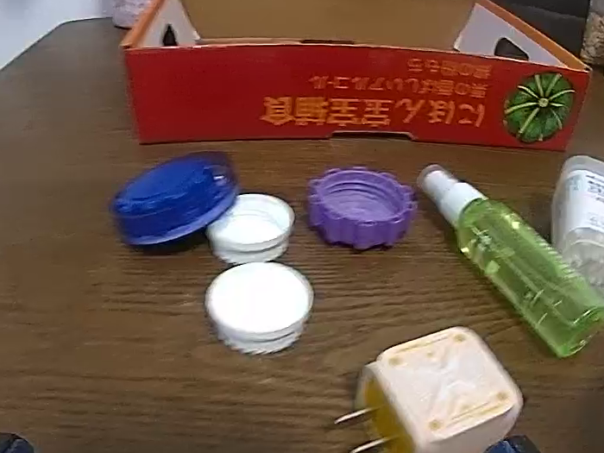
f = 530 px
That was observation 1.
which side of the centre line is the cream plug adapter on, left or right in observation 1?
right
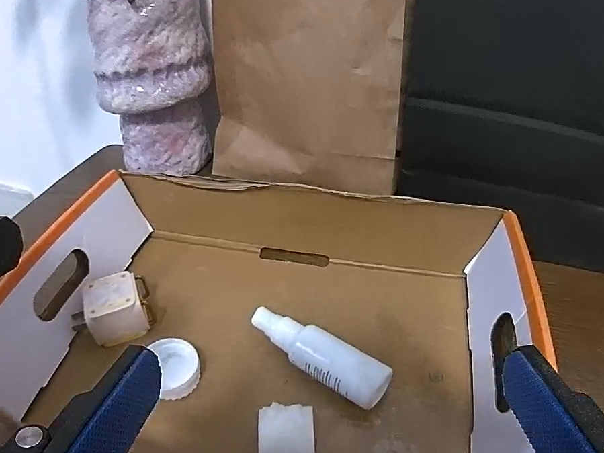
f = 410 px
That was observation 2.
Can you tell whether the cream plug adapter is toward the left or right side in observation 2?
left
